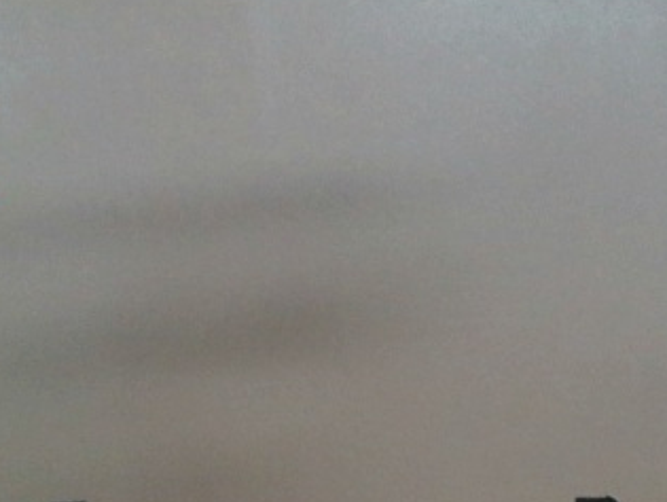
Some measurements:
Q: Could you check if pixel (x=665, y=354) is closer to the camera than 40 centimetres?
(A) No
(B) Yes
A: A
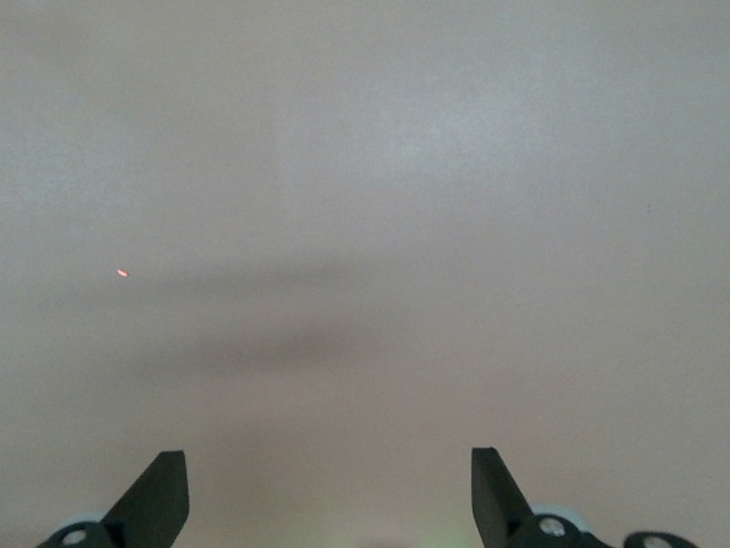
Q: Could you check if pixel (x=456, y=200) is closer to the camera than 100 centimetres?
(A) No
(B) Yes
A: B
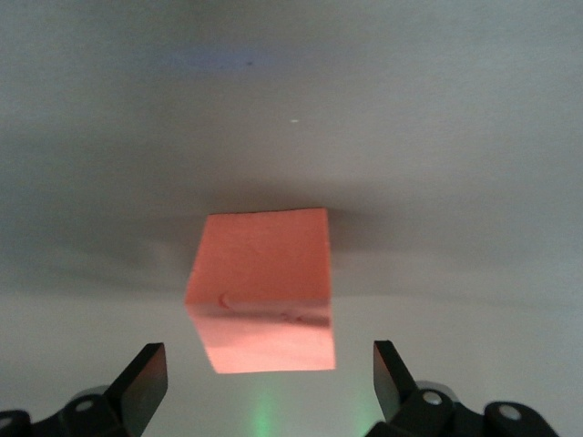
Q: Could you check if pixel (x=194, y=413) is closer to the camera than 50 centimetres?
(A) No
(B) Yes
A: B
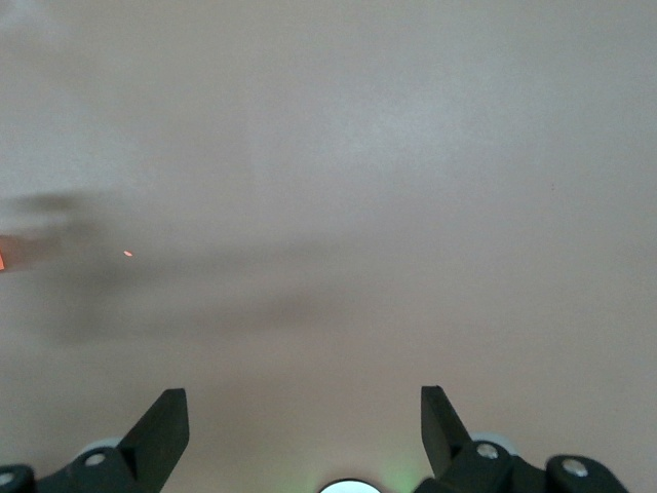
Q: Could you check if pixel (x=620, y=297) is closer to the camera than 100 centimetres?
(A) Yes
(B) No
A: A
